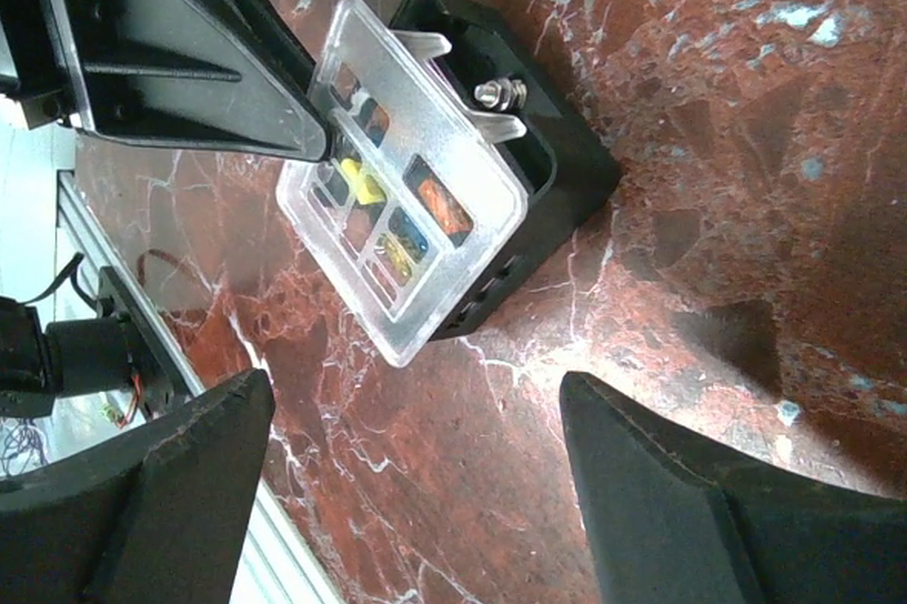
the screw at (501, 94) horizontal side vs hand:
right
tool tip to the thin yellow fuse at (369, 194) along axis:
6.2cm
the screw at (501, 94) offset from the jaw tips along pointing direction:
7.6cm
